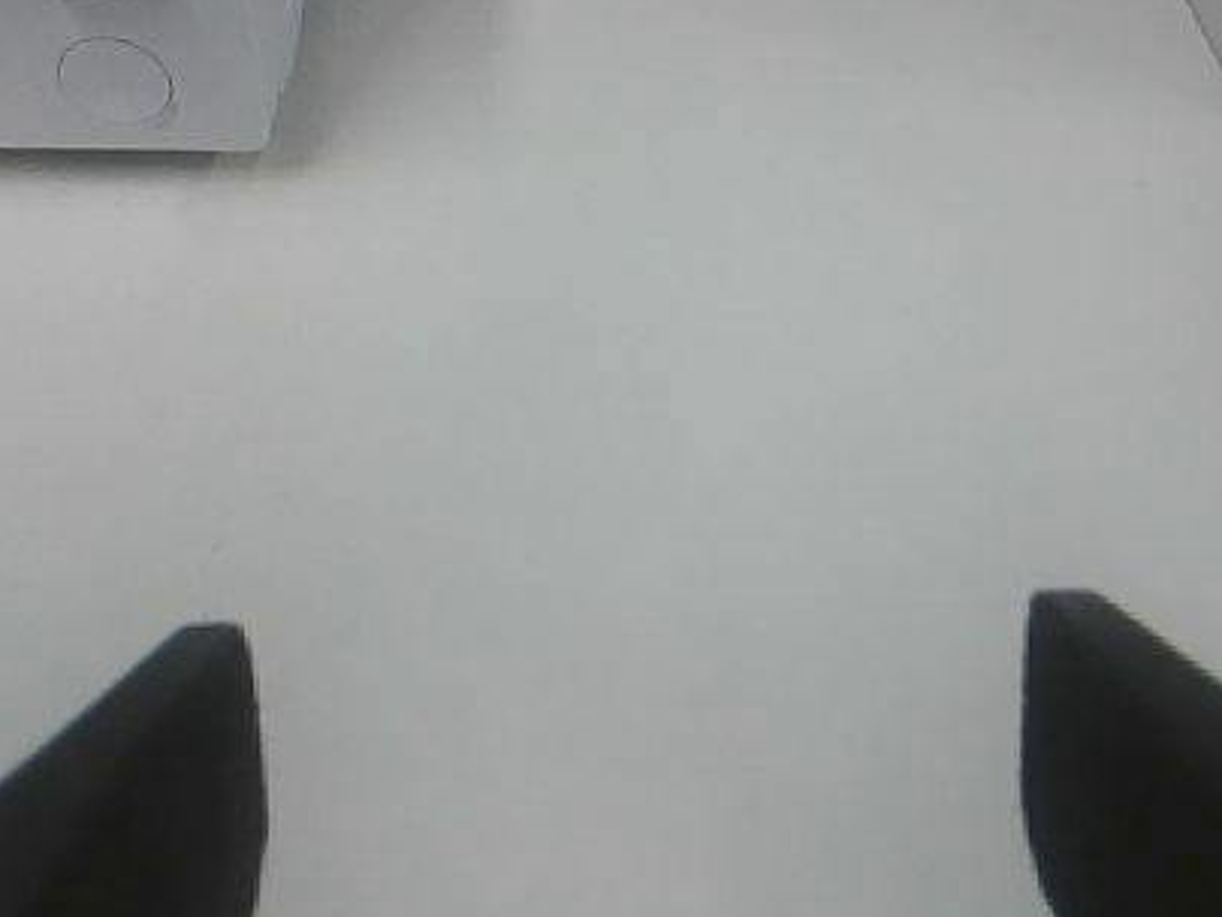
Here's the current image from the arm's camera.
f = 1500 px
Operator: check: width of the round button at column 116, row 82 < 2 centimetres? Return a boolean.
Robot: False
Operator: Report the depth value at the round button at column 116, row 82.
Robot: About 48.9 centimetres
